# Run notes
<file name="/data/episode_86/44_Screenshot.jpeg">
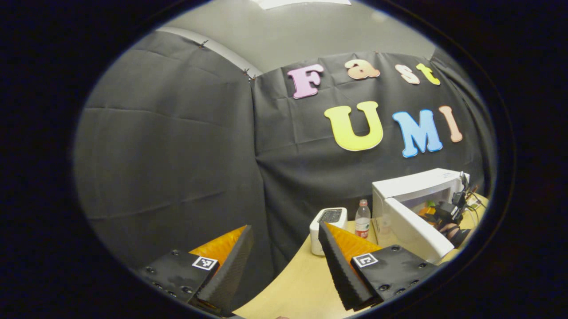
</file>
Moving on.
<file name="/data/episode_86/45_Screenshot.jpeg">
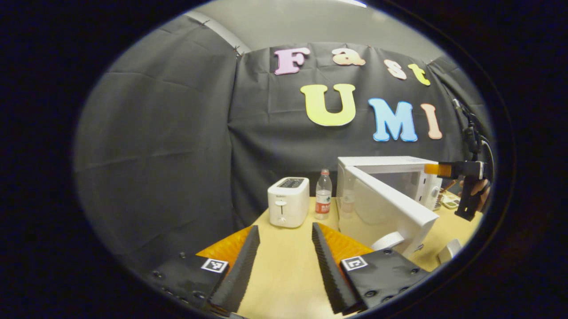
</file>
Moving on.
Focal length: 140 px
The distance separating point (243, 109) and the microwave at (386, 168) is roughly 0.89 m.
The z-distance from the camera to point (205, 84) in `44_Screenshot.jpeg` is 0.65 m.
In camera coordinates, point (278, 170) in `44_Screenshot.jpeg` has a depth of 0.89 m.
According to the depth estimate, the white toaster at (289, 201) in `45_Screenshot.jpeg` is 0.49 m from the camera.
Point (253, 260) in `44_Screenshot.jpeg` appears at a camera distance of 0.66 m.
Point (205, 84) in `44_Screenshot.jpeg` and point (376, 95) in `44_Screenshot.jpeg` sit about 1.10 m from each other.
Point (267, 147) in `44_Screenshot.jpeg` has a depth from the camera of 0.93 m.
